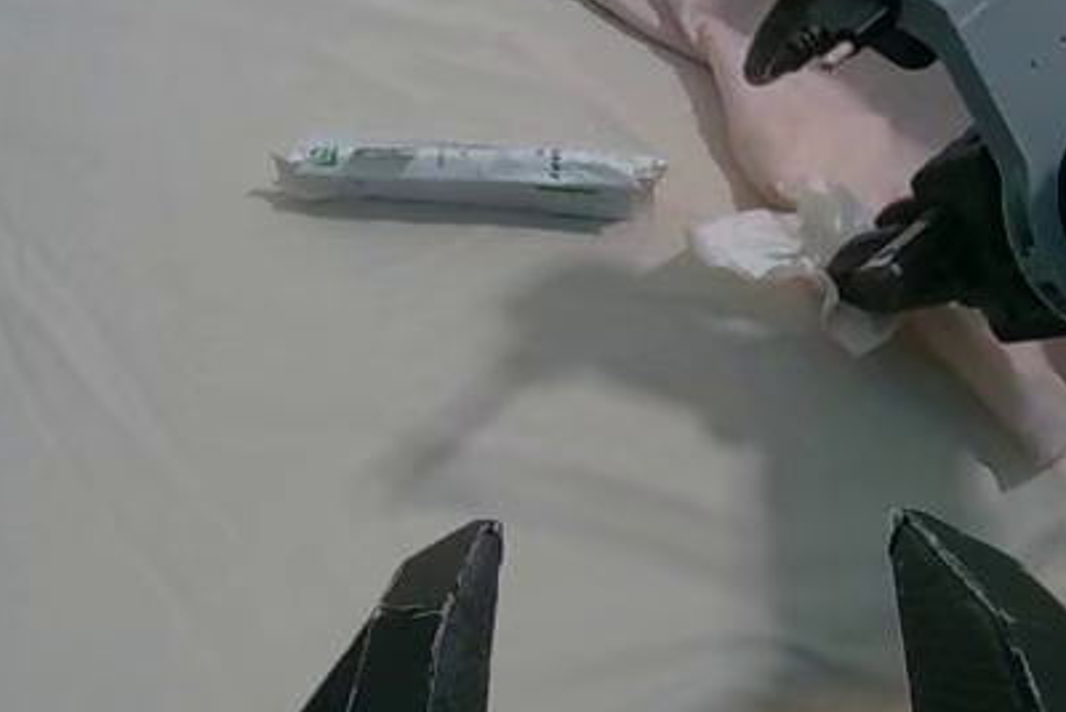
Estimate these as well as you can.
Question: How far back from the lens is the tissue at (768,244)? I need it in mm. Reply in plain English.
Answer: Looking through the camera, the tissue at (768,244) is about 385 millimeters away.

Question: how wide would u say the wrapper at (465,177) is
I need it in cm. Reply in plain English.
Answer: For the wrapper at (465,177), the width is 2.4 centimeters.

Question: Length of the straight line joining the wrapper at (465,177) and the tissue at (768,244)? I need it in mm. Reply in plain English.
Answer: A string stretched from the wrapper at (465,177) to the tissue at (768,244) would measure 114 millimeters.

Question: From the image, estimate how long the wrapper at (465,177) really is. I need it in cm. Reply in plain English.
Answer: Lengthwise, the wrapper at (465,177) comes in at around 14.1 centimeters.

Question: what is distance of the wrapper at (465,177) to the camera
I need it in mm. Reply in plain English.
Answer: The camera is separated from the wrapper at (465,177) by 407 millimeters.

